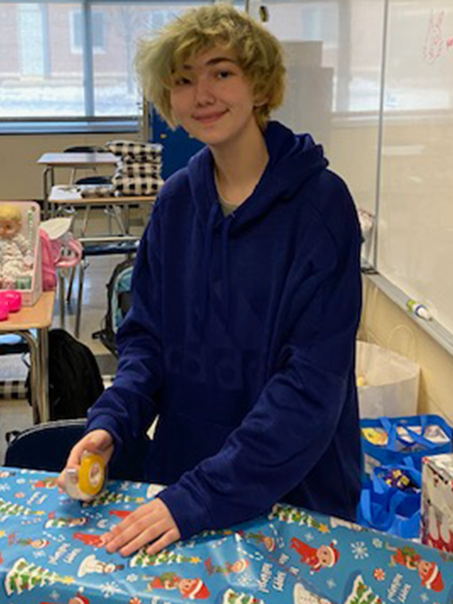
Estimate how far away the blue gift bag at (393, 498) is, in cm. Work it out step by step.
Edge pixels: (399, 465), (399, 537)
True size across the line of sight ≈ 18.1 cm
Size in the image = 537 − 465 = 72 px
Focal length ≈ 880 px
Depth = focal length × true size ÷ size in the image = 880 × 18.1 ÷ 72 = 221.2 cm
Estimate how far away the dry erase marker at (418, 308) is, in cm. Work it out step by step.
Edge pixels: (406, 304), (433, 317)
True size across the line of sight ≈ 8.5 cm
Size in the image = √((433 − 406)² + (317 − 304)²) = 30 px
Depth = focal length × true size ÷ size in the image = 880 × 8.5 ÷ 30 = 249.3 cm
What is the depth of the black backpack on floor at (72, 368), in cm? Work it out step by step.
Edge pixels: (64, 329), (64, 419)
True size across the line of sight ≈ 28.6 cm
Size in the image = 419 − 329 = 90 px
Depth = focal length × true size ÷ size in the image = 880 × 28.6 ÷ 90 = 279.6 cm
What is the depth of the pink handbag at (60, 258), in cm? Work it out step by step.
Edge pixels: (42, 228), (45, 291)
True size across the line of sight ≈ 20.8 cm
Size in the image = √((45 − 42)² + (291 − 228)²) = 63 px
Depth = focal length × true size ÷ size in the image = 880 × 20.8 ÷ 63 = 290.5 cm
